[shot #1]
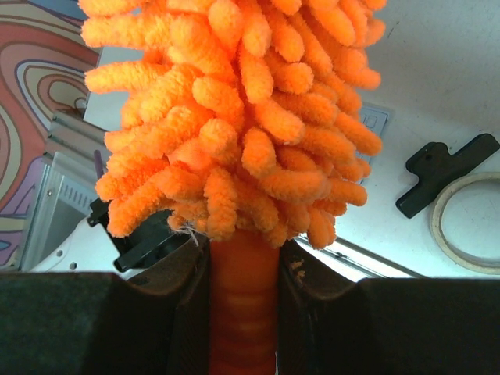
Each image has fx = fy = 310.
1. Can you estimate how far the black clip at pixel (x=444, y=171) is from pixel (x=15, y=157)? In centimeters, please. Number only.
57.4
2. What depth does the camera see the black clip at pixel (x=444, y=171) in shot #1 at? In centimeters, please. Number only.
28.7
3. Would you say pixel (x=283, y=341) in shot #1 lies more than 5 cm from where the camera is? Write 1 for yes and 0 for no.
1
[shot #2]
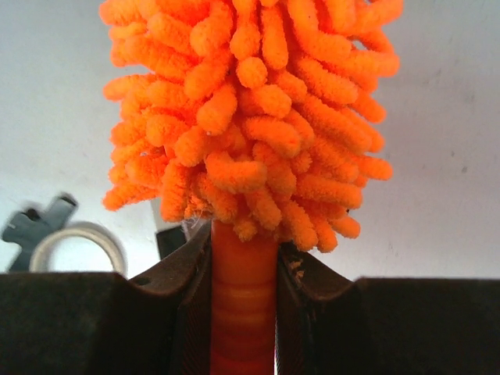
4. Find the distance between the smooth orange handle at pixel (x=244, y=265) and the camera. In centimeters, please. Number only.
10.5
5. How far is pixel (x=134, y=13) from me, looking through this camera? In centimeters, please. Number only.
8.9
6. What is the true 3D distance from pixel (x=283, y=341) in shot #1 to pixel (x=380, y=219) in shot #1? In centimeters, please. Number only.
25.2
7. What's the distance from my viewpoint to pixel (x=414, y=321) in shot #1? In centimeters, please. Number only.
3.2
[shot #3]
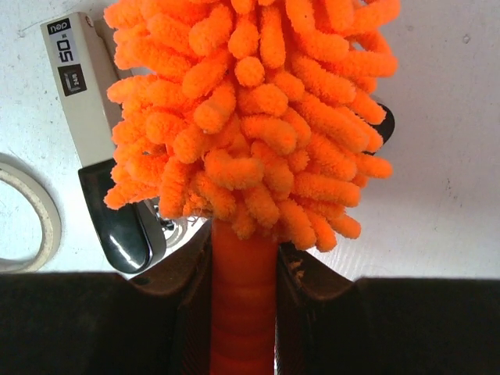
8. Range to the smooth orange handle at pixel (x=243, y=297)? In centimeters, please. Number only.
10.7
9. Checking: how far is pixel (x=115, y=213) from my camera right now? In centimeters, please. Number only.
16.6
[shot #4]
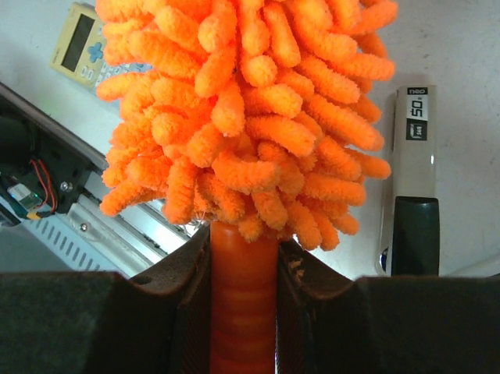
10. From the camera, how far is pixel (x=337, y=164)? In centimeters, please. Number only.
9.5
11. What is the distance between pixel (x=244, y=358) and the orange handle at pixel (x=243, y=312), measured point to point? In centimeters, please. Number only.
1.7
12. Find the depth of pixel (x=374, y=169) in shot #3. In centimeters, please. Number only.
10.8
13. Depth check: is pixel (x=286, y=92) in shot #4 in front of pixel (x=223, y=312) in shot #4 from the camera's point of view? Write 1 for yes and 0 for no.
1
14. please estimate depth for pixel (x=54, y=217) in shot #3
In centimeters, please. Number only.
22.3
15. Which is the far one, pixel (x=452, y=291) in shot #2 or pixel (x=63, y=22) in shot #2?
pixel (x=63, y=22) in shot #2
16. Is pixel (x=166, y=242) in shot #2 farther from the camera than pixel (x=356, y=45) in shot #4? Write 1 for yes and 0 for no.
1
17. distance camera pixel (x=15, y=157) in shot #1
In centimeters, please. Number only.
47.2
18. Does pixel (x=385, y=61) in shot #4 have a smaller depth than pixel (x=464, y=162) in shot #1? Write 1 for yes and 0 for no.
1
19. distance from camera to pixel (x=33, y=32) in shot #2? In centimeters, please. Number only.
32.6
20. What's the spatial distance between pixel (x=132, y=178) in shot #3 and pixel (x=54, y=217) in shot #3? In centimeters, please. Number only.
16.9
